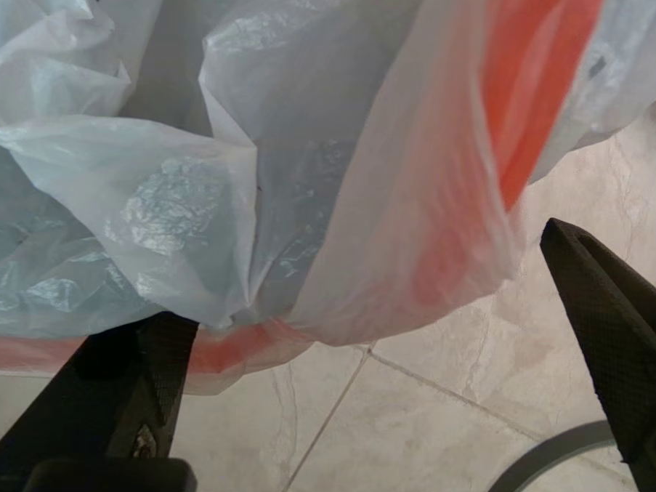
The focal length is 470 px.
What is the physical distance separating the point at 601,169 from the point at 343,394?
10.43 inches

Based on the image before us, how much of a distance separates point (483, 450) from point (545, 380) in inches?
3.19

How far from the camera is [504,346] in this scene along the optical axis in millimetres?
373

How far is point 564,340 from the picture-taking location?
0.373 meters

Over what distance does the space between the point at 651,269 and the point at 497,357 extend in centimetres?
14.1

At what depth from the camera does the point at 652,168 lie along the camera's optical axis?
13.45 inches

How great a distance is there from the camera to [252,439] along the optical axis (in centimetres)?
38.3

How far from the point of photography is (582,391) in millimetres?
385

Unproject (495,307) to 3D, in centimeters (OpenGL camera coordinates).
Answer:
(13.4, -4.9, -36.8)

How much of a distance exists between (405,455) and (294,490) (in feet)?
0.341

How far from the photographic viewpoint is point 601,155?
0.340m

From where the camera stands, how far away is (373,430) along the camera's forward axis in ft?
1.266

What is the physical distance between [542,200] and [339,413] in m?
0.233

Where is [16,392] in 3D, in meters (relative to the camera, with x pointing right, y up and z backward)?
(-0.246, -0.116, -0.371)

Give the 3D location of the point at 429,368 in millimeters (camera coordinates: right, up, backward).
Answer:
(83, -100, -376)

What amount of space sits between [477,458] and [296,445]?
0.157m

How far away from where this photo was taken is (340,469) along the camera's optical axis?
0.392 m

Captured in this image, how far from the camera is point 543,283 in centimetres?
36.3
